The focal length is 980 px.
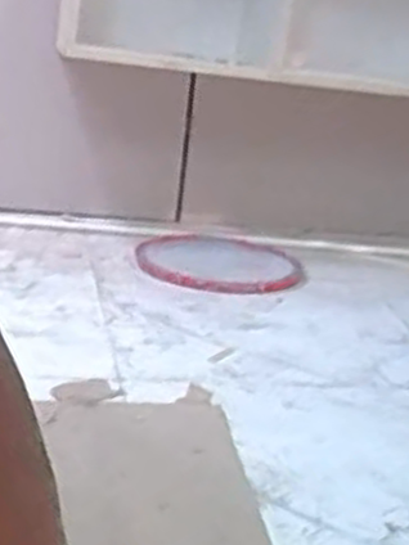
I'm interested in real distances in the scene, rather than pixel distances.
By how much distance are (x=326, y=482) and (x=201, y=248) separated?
82.3 centimetres

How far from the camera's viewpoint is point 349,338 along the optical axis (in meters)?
1.425

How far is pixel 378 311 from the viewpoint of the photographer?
61.14 inches

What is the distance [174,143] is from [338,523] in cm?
113.6

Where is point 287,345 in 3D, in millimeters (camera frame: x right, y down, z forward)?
(118, 103, 1386)

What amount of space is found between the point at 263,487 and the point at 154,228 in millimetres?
1033

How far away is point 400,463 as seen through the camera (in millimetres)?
1058

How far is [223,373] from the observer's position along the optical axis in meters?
1.275

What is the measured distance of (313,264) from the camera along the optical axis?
5.913 ft

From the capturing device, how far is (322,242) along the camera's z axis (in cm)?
189.5

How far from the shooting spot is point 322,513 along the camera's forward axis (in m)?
0.928

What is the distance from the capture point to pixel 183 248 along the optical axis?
1790 mm

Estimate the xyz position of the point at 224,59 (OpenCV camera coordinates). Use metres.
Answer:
(0.035, -0.368, 1.686)

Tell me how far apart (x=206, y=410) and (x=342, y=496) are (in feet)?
0.681

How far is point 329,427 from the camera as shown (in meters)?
1.167

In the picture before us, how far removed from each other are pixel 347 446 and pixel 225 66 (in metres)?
0.822

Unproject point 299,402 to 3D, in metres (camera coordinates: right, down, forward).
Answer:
(0.118, 0.163, 1.220)
